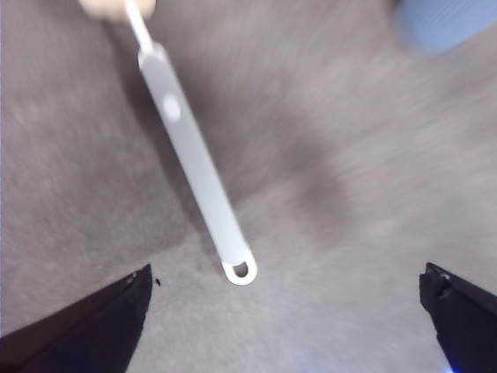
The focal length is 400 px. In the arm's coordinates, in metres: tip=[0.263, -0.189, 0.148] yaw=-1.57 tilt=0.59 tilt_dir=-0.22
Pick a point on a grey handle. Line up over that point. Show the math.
Grey handle: at (196, 175)
Spot straight below the gripper: (258, 282)
Offset right in the image: about -0.042 m
Offset up in the image: about 0.069 m
Image right, in the arm's axes = (cos(yaw), sin(yaw)) = (cos(-1.57), sin(-1.57)) = (0.001, -1.000)
Image up, in the arm's axes = (-sin(yaw), cos(yaw)) = (1.000, 0.001)
Move = offset right * image right + offset up * image up = -0.042 * (0.001, -1.000) + 0.069 * (1.000, 0.001) = (0.069, 0.042) m
Goal = tip + move = (0.263, -0.189) + (0.069, 0.042) = (0.332, -0.147) m
Distance to move = sqrt(0.069^2 + 0.042^2) = 0.081 m
Lined up before the move (within 0.02 m)? 0.081 >= 0.02, so no
